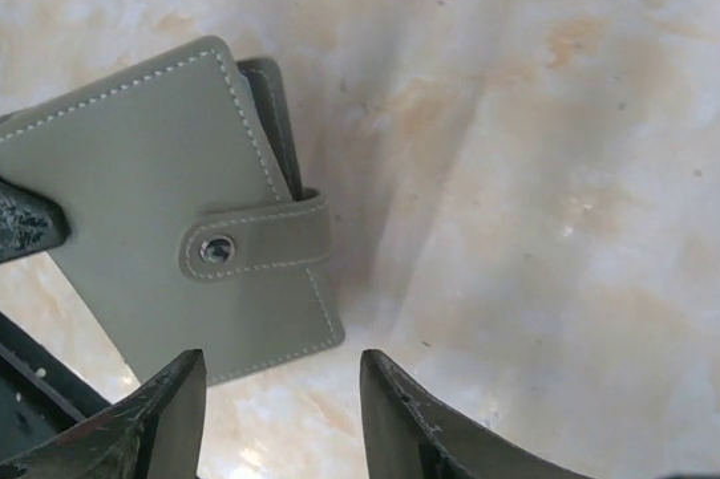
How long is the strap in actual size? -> close to 44 millimetres
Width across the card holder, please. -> Just about 77 millimetres.
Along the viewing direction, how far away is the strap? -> It's 164 millimetres away.
